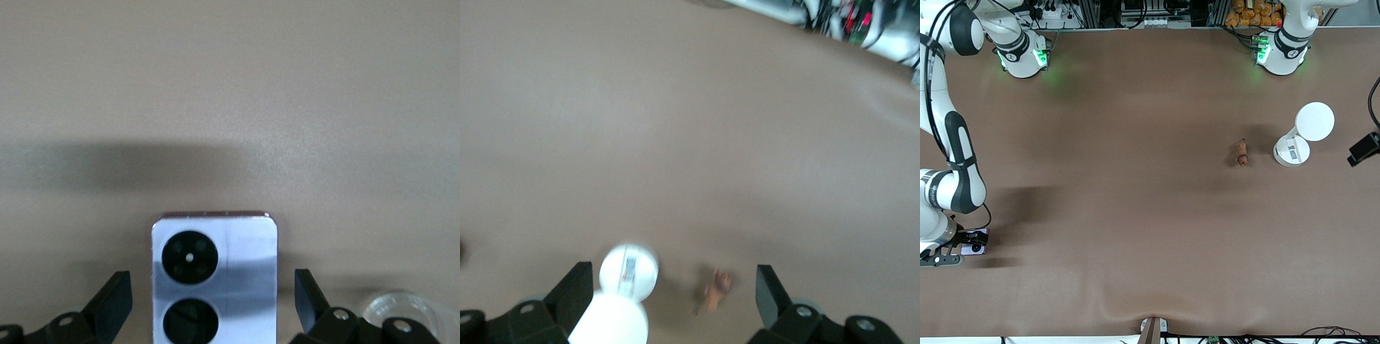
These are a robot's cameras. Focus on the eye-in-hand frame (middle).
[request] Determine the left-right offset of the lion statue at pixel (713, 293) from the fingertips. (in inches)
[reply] 2.1 inches to the right.
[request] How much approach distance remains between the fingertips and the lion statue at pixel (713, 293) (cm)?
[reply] 38.8 centimetres.
